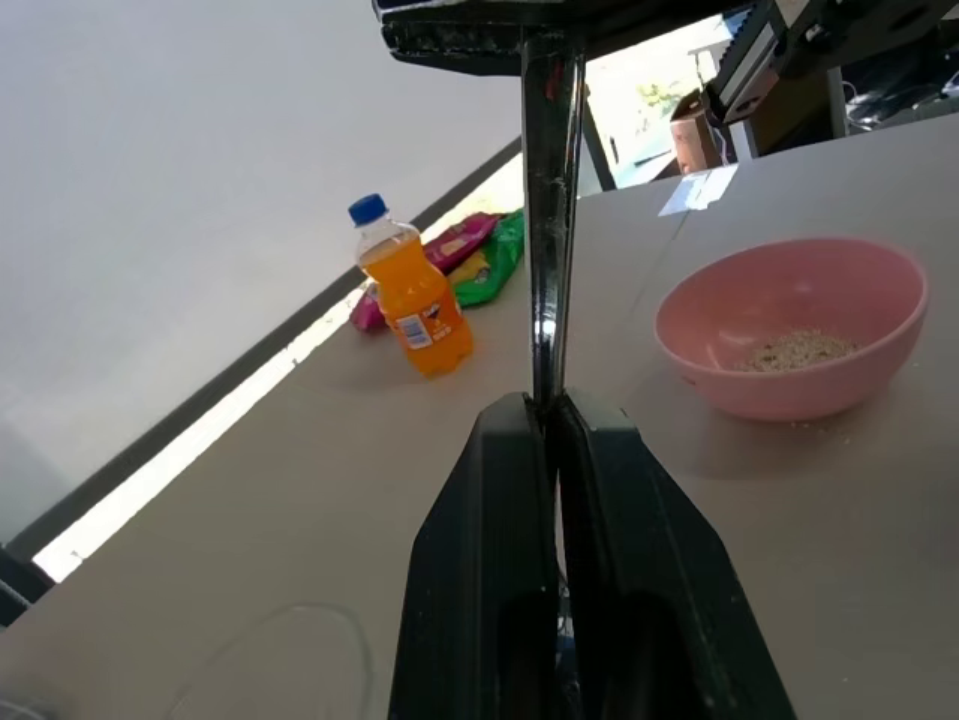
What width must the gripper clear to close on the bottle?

5.8 cm

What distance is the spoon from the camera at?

9.1 cm

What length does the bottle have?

16.4 cm

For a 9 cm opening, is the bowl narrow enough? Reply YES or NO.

NO

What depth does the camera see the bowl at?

32.2 cm

